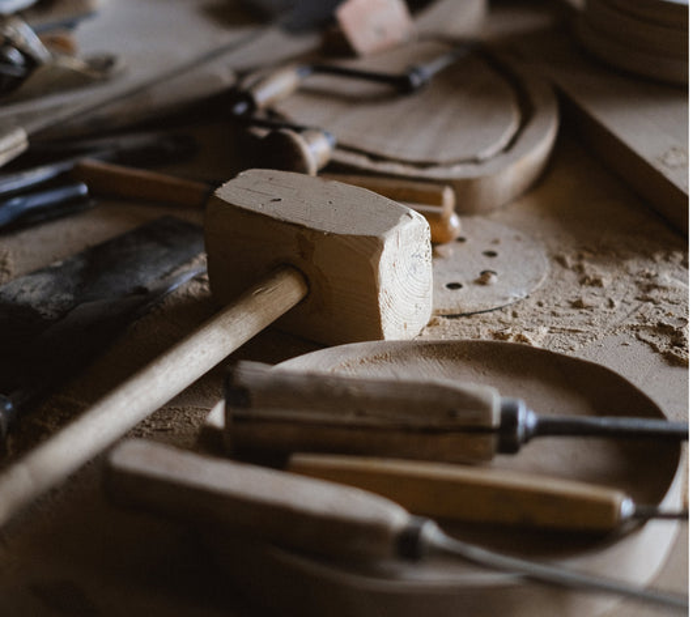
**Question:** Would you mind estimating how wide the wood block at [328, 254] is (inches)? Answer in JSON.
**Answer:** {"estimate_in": 3.0}

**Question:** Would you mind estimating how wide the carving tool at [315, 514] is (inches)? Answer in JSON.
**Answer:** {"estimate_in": 1.0}

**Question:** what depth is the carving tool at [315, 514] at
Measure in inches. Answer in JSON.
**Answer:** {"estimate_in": 16.0}

